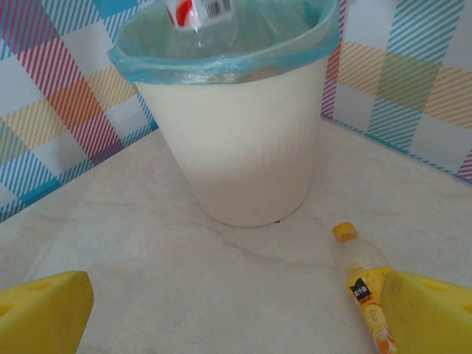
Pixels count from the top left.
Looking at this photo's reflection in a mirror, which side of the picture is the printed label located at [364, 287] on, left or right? left
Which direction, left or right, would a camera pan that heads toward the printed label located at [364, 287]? right
